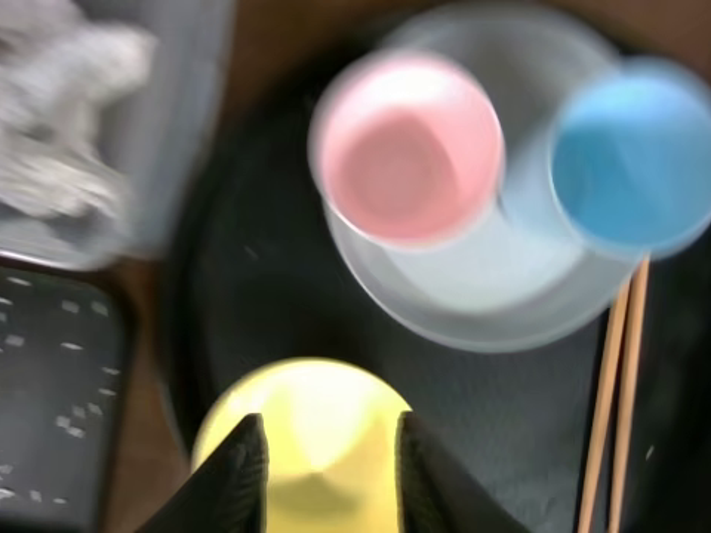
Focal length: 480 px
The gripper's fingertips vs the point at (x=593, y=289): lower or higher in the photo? In the photo, the gripper's fingertips appear lower than the point at (x=593, y=289).
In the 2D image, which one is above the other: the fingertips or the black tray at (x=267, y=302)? In the 2D image, the black tray at (x=267, y=302) is above the fingertips.
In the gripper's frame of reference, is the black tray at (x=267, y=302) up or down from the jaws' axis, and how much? Go 72 mm down.
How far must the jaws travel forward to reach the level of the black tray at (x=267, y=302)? 177 mm along the approach axis.
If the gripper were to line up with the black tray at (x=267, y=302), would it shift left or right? Going by the photo, left.
